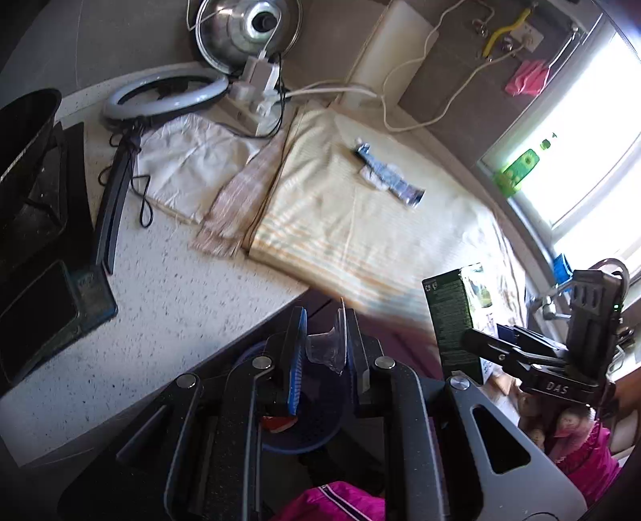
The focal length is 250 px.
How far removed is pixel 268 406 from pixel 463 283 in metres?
0.17

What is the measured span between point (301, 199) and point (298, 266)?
0.10m

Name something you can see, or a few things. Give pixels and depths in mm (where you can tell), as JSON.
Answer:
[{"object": "white backing strip", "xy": [324, 348]}, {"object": "steel pot lid", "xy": [248, 28]}, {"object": "blue mesh bin", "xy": [316, 432]}, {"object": "ring light", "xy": [164, 93]}, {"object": "carton", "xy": [452, 316], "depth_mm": 182}, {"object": "black pan", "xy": [28, 132]}]

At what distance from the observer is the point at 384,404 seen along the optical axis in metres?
0.06

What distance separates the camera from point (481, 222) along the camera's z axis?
1.705 feet

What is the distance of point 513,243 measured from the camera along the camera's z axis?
61.6 centimetres

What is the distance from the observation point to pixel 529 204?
62.1 centimetres

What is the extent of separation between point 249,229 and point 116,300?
169 millimetres

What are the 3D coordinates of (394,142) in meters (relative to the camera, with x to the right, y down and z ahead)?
(0.179, -0.271, 0.548)

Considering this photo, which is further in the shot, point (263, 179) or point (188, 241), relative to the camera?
point (263, 179)

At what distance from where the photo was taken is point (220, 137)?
344 mm

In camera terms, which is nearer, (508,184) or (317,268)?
(317,268)

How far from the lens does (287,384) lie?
0.07 metres

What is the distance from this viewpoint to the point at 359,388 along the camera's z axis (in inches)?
2.73

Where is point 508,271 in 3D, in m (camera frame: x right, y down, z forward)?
(0.450, 0.046, 0.470)

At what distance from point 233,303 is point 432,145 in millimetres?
749

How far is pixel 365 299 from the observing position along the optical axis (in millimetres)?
295
